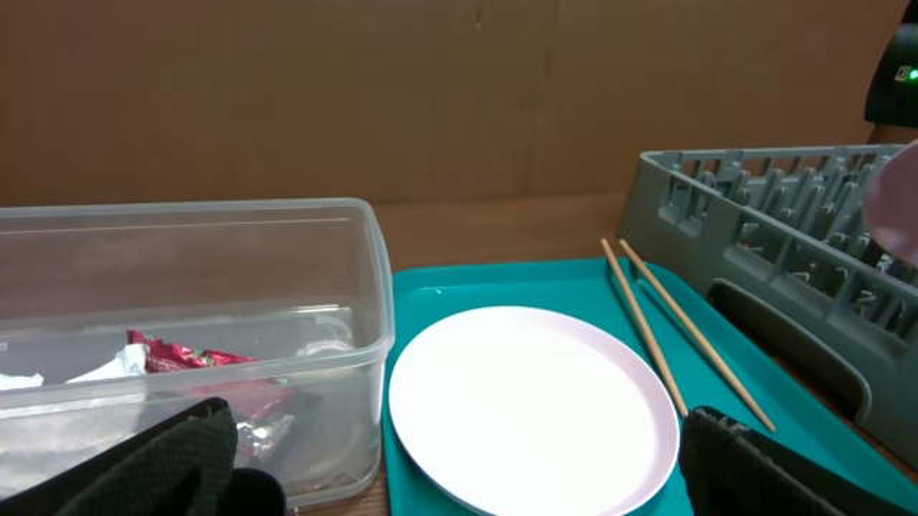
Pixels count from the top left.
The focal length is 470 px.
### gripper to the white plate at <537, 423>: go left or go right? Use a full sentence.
Compared with the jaws, the white plate at <537, 423> is off to the right.

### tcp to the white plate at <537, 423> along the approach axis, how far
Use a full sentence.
Projected onto the approach axis, the distance from the fingertips to the white plate at <537, 423> comes to 6.2in.

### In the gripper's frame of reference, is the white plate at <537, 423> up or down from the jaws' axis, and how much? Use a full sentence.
The TCP, moving up or down in the gripper's frame to center on the white plate at <537, 423>, needs to go 6.3in down.

